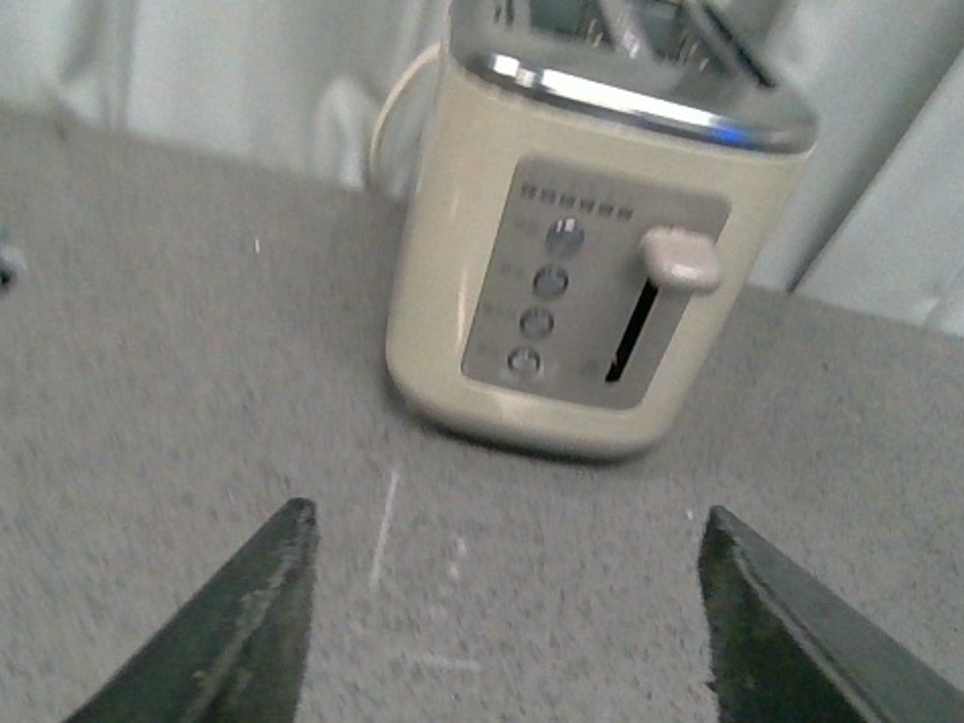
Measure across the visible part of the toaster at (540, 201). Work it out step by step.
Actual span: about 14.2 cm
Edge pixels: (418, 173), (758, 251)
Apparent span = sqrt((758 - 418)^2 + (251 - 173)^2) = 349 px
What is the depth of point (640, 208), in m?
0.305
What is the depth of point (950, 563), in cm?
40.2
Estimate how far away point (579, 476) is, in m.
0.400
